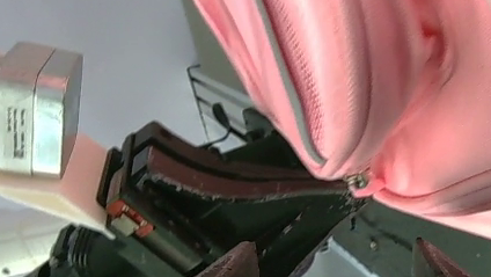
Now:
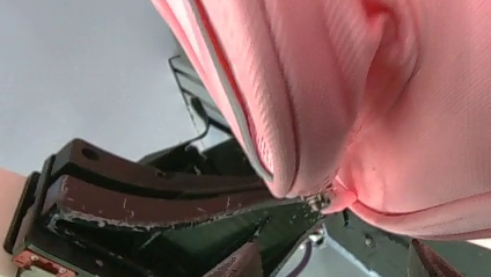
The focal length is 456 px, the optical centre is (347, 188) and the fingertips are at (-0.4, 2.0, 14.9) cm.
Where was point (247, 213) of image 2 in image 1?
[293, 198]
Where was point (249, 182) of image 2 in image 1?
[295, 173]
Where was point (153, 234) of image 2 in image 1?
[215, 205]
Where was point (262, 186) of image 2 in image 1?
[307, 176]
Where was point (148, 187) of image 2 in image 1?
[212, 167]
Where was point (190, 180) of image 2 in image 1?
[244, 166]
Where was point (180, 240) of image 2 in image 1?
[232, 217]
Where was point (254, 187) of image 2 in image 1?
[299, 177]
